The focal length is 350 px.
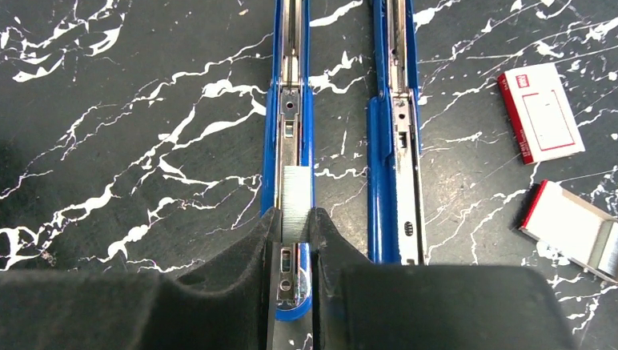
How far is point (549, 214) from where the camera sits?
0.755 feet

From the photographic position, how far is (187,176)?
0.766ft

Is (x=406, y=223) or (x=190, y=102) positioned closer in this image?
(x=406, y=223)

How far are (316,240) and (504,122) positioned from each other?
0.695 ft

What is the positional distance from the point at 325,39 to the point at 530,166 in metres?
0.174

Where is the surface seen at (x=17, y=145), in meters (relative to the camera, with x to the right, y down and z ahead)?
(-0.196, -0.020, 0.233)

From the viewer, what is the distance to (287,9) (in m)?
0.233

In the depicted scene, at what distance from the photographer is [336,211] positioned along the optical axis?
0.765 feet

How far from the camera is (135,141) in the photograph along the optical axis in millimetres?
237

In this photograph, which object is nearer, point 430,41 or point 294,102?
point 294,102

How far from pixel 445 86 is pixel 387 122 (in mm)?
68

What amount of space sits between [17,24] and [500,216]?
14.51 inches

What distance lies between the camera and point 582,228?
0.233 metres

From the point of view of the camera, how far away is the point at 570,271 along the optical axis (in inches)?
9.13

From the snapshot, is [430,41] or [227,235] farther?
[430,41]

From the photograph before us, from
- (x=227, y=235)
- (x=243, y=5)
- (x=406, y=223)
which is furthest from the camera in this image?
(x=243, y=5)

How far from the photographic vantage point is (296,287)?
19.2 centimetres

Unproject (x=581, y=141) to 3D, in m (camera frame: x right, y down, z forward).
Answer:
(0.191, -0.023, 0.237)

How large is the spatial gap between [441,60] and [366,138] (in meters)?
0.085

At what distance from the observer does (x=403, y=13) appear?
0.234 meters

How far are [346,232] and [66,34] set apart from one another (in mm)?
244

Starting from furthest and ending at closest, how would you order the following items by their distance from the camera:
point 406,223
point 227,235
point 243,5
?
1. point 243,5
2. point 227,235
3. point 406,223

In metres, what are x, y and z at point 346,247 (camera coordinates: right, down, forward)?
(0.010, 0.020, 0.096)
